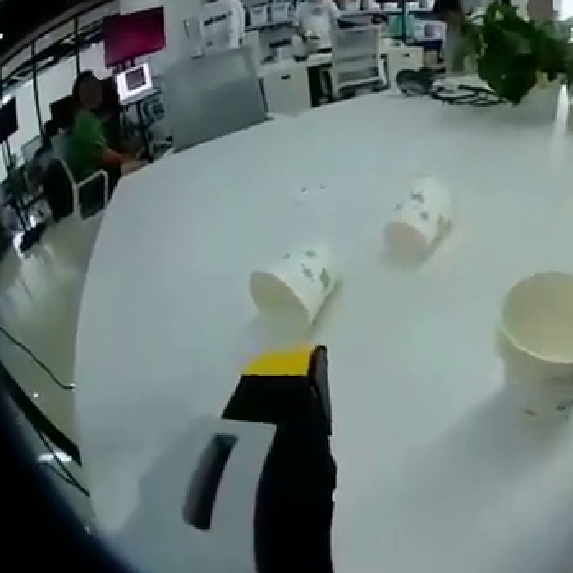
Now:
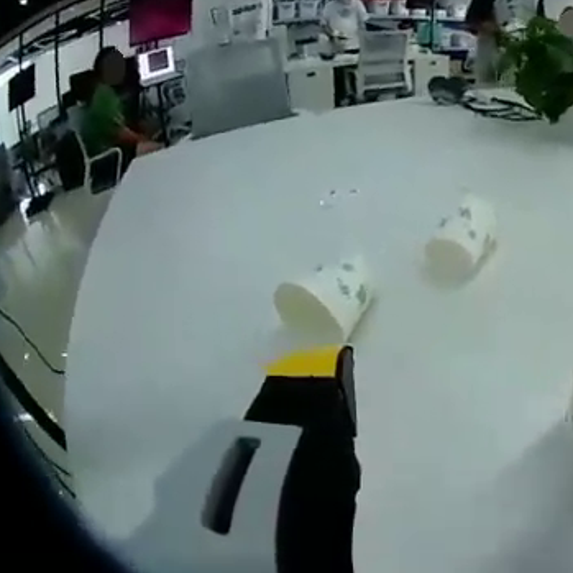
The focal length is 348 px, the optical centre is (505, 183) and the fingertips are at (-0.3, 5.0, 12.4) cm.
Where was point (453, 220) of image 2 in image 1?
[406, 204]
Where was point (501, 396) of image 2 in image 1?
[450, 364]
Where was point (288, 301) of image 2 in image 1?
[261, 289]
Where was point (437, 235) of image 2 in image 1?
[393, 219]
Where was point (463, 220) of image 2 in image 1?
[415, 203]
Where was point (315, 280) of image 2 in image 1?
[283, 268]
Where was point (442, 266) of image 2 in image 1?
[400, 248]
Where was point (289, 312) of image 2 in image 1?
[264, 301]
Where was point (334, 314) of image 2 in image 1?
[299, 296]
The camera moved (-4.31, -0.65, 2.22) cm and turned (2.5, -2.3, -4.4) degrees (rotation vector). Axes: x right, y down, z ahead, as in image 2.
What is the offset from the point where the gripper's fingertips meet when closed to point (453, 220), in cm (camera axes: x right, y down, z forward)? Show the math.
In image 1: (406, 204)
Lens distortion: too large to triangulate
Depth ≈ 36.5 cm
Right of the camera = (x − centre x) × depth / focal length = (453 − 505) × 36.5 / 348 = -5.5 cm
Down from the camera = (y − centre y) × depth / focal length = (220 − 183) × 36.5 / 348 = 3.9 cm
From the fingertips = (right, down, depth) − fingertips = (-5.5, 3.9, 36.5) − (-0.3, 5.0, 12.4) = (-5.2, -1.1, 24.1) cm
Between the fingers? no
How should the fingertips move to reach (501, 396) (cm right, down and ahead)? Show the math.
In image 1: (450, 364)
Lens distortion: too large to triangulate
Depth ≈ 23.6 cm
Right of the camera ≈ -0.3 cm
Down from the camera ≈ 16.7 cm
From the fingertips = (right, down, depth) − fingertips = (-0.3, 16.7, 23.6) − (-0.3, 5.0, 12.4) = (0.0, 11.7, 11.2) cm
Between the fingers? no
